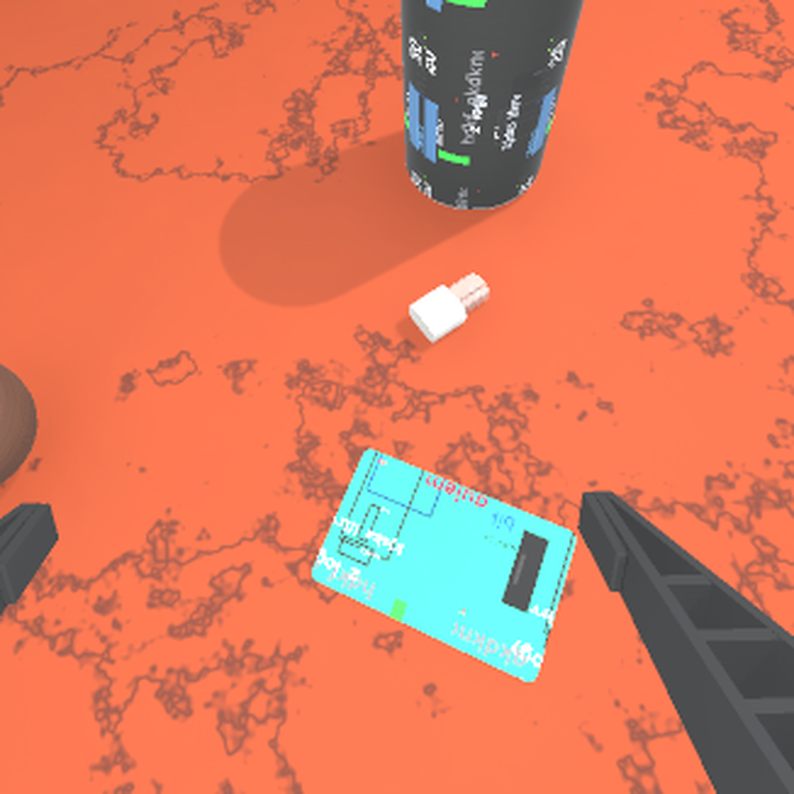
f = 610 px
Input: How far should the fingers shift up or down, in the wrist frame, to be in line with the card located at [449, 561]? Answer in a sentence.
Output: The card located at [449, 561] is 8.2 centimeters down.
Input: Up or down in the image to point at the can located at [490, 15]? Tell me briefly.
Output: Up in the wrist-cam view.
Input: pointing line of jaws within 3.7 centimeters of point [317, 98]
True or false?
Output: False
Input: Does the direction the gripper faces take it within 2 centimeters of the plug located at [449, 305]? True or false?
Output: False
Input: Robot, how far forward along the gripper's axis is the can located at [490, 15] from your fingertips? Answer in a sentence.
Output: The can located at [490, 15] is 12.1 centimeters ahead.
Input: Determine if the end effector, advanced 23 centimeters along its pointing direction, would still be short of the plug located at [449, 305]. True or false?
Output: False
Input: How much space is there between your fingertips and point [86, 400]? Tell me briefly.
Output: 18.3 centimeters in a straight line.
